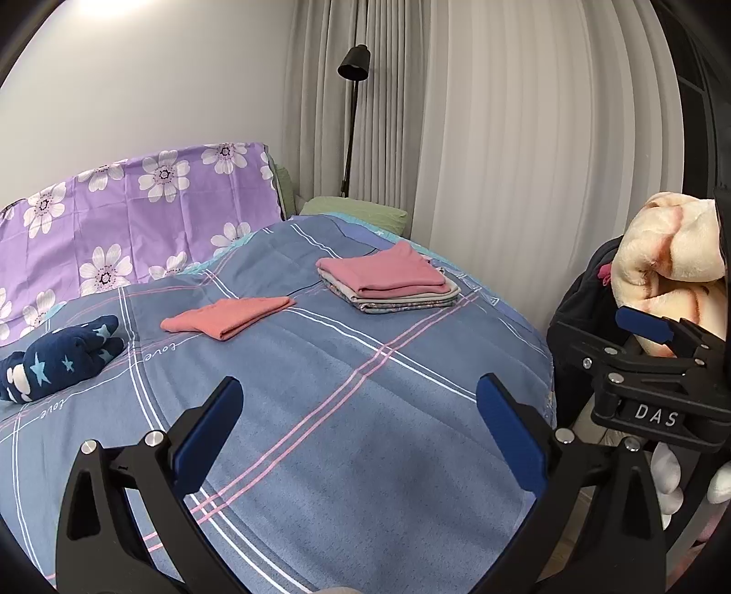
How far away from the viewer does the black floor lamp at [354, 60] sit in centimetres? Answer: 80.6
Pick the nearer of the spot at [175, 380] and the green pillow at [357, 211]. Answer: spot at [175, 380]
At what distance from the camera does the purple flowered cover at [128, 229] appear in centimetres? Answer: 76.9
